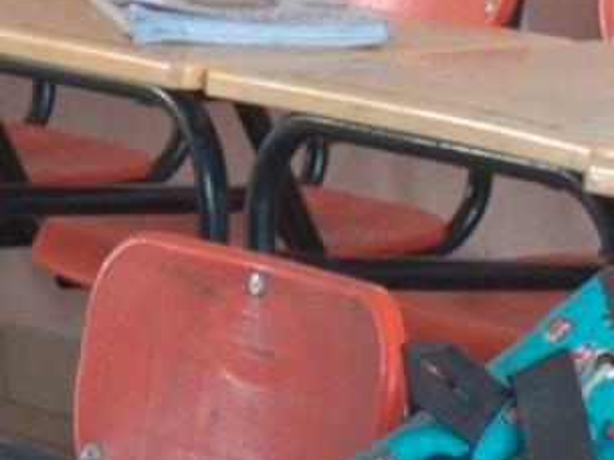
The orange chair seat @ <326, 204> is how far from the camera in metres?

About 5.08m.

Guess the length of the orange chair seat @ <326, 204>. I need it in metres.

About 0.46m.

